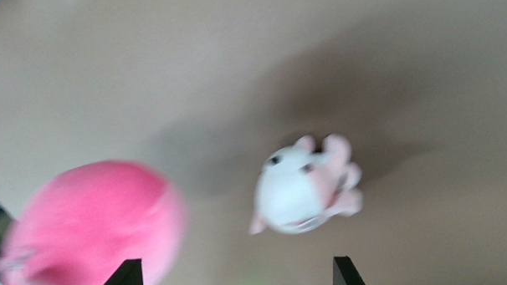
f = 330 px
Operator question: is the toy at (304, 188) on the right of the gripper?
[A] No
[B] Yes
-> [B]
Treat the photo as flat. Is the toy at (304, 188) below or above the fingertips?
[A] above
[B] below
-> [A]
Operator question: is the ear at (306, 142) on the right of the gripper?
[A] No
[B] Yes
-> [B]
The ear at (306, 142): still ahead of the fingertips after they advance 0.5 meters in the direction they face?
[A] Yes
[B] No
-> [B]
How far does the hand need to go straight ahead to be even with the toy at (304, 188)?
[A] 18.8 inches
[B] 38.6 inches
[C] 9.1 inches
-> [C]
